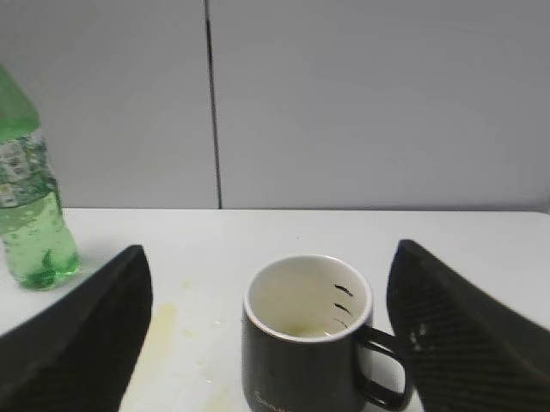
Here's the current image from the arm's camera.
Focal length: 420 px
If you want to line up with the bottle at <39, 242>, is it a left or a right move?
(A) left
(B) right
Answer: (A) left
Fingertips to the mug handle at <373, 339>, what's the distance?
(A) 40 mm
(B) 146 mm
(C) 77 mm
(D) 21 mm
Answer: (B) 146 mm
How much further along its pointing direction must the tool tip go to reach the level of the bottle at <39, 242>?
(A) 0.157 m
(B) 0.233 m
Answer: (B) 0.233 m
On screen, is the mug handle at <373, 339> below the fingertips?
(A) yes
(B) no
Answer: (A) yes
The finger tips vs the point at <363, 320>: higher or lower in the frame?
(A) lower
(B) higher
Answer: (B) higher
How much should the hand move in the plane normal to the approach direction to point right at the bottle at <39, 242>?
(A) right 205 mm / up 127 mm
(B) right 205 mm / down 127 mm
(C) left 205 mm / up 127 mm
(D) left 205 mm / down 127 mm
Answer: (D) left 205 mm / down 127 mm
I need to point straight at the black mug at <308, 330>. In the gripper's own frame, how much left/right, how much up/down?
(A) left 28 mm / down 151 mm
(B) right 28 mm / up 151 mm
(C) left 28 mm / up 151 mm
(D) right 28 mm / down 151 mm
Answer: (D) right 28 mm / down 151 mm
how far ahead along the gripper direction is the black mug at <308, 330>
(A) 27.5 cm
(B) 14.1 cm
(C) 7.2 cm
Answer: (B) 14.1 cm
